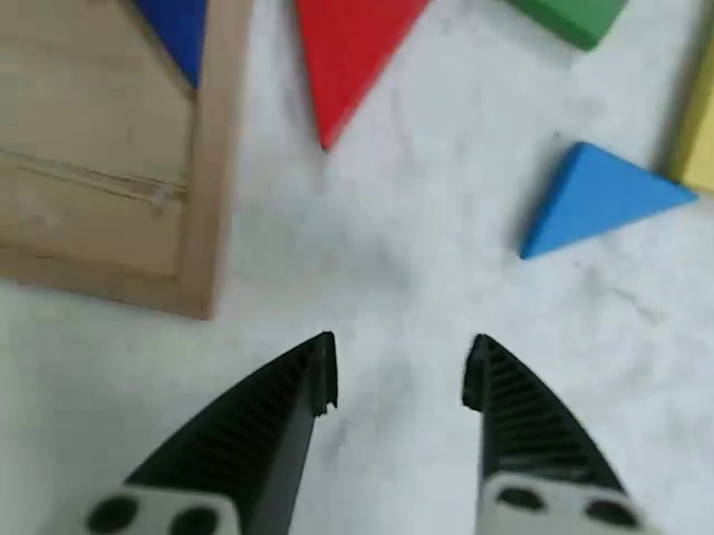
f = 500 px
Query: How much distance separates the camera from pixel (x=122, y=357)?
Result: I'd estimate 0.164m.
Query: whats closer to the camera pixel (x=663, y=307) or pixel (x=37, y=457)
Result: Pixel (x=663, y=307) is closer.
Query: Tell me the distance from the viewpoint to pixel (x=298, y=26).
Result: That's 0.137m.
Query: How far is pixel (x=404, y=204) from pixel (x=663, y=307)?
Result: They're about 0.080m apart.
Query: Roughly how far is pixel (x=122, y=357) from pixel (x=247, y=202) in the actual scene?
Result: I get 0.067m.
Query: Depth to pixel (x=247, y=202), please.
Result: It's roughly 0.148m from the lens.
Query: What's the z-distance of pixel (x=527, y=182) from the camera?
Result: 0.142m or so.
